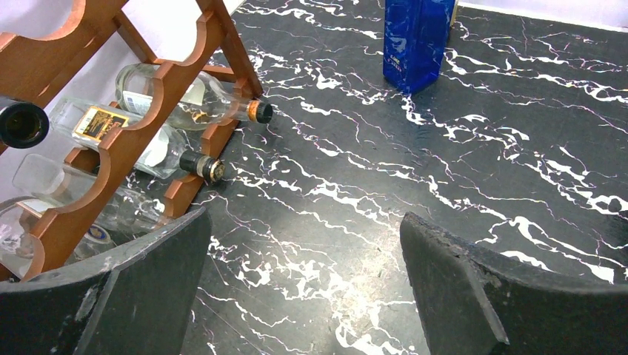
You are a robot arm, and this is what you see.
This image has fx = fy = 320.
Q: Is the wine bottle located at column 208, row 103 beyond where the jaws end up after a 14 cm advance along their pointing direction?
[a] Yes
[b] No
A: [a] Yes
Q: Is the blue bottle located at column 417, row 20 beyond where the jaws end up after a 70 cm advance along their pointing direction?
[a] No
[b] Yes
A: [a] No
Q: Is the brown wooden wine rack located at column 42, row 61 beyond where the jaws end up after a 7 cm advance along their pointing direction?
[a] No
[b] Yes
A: [b] Yes
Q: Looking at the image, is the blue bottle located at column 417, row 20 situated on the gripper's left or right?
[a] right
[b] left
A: [a] right
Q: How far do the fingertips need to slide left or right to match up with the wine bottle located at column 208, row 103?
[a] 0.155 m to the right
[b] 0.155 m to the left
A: [b] 0.155 m to the left
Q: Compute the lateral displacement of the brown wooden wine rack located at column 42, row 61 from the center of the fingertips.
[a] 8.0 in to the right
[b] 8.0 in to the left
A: [b] 8.0 in to the left
